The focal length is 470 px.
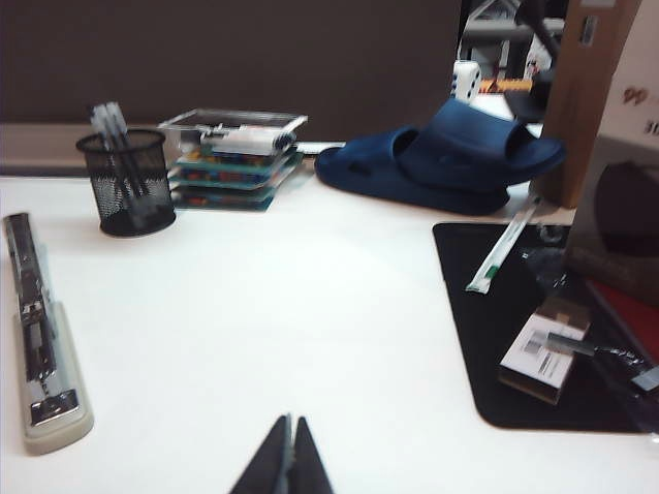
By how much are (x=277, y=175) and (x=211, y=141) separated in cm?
9.6

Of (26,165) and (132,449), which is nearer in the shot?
(132,449)

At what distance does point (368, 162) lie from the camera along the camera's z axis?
603mm

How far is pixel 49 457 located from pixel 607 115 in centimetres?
45.4

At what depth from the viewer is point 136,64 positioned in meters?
0.733

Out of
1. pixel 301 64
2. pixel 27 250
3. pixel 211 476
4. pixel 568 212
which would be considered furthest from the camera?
pixel 301 64

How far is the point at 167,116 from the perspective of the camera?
0.770m

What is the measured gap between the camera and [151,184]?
1.708 feet

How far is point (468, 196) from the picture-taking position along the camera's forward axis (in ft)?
1.834

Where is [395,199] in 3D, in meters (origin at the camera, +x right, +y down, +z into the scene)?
(0.084, -0.060, 0.599)

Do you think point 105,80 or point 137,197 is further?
point 105,80

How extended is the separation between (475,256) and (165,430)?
320 mm

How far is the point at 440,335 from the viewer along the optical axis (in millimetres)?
367

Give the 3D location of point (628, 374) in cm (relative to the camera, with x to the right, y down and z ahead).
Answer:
(20.4, 8.7, 32.0)

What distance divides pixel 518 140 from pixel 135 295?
454 millimetres

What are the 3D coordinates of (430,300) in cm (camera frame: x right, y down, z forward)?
(8.8, 4.7, 41.0)

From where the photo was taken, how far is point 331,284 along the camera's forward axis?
1.425ft

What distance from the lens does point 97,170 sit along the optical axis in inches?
19.79

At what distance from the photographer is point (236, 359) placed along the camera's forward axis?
0.348m

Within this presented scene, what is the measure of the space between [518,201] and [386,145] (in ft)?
0.595

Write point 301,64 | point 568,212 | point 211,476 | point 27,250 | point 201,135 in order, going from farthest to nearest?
point 301,64 > point 201,135 > point 568,212 > point 27,250 > point 211,476

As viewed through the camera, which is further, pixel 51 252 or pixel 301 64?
pixel 301 64

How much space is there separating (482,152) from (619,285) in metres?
0.202
